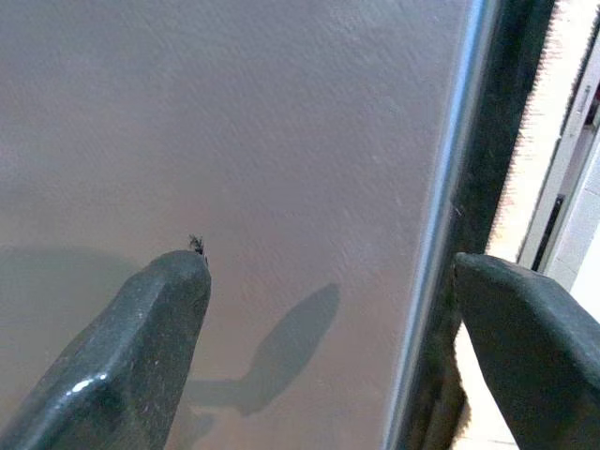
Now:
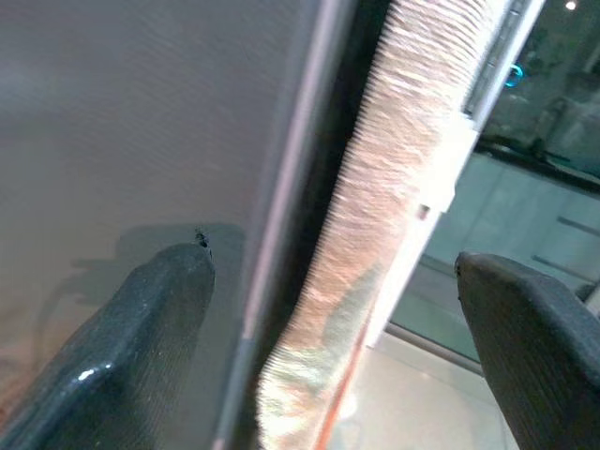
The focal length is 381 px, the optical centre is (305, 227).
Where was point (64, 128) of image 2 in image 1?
[179, 138]
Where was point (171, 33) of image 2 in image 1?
[293, 12]
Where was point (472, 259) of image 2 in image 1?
on the gripper
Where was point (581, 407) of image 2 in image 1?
on the gripper
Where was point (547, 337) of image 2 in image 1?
on the gripper
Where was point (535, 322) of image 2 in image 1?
on the gripper
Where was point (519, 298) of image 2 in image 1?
on the gripper
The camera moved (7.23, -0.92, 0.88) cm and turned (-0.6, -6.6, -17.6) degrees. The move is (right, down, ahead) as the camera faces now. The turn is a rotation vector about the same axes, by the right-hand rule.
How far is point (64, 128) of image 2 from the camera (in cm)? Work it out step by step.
In image 1: (179, 138)
Lens distortion: small
Corrected for the turn = (179, 138) rotated by (0.6, 6.6, 17.6) degrees = (257, 110)
Disparity in x = 257 - 64 = 193 px
Pixels from centre = 257 - 305 = -48 px
Depth = (focal length * move right - pixels from centre * move ahead) / disparity = (381 * 7.23 - (-48) * 0.88) / 193 = (2754.63 - (-42.24)) / 193 = 2796.87 / 193 = 14.5 cm
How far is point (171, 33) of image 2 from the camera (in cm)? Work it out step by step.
In image 1: (293, 12)
Lens distortion: small
Corrected for the turn = (293, 12) rotated by (0.6, 6.6, 17.6) degrees = (404, 17)
Disparity in x = 404 - 171 = 233 px
Pixels from centre = 404 - 305 = 99 px
Depth = (focal length * move right - pixels from centre * move ahead) / disparity = (381 * 7.23 - 99 * 0.88) / 233 = (2754.63 - 87.12) / 233 = 2667.51 / 233 = 11.4 cm
